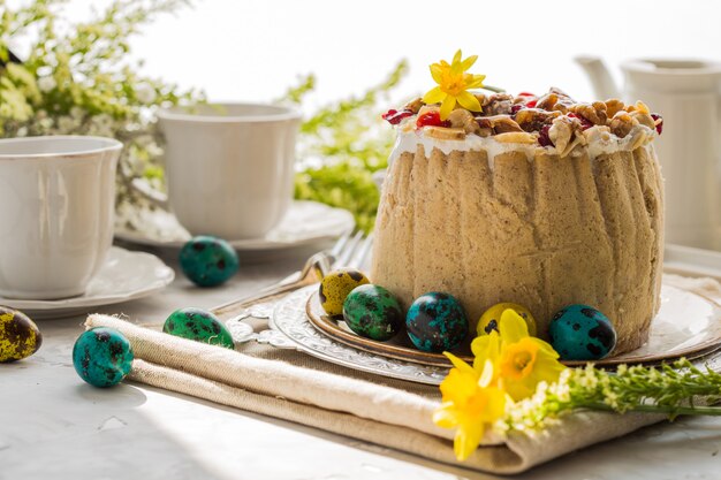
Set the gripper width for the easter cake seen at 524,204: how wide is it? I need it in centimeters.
13.4 centimeters

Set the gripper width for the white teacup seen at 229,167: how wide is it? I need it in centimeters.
8.4 centimeters

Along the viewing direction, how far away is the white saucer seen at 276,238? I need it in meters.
1.010 meters

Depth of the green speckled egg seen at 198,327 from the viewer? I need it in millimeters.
780 millimeters

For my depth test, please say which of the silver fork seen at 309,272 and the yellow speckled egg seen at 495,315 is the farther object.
the silver fork

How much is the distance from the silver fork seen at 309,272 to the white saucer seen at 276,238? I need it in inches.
4.6 inches

